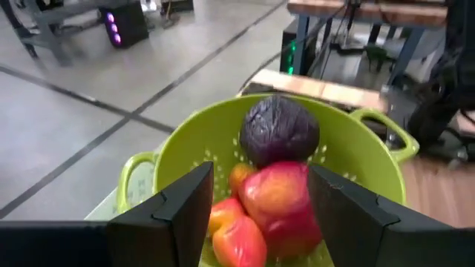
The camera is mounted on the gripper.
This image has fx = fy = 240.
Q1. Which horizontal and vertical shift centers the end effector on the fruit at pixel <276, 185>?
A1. Right 1.2 cm; down 2.1 cm

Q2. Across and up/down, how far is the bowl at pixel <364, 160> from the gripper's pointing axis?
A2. Right 8.0 cm; down 2.0 cm

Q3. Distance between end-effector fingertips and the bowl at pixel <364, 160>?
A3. About 10.1 cm

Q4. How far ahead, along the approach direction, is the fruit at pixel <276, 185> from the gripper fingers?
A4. About 2.7 cm

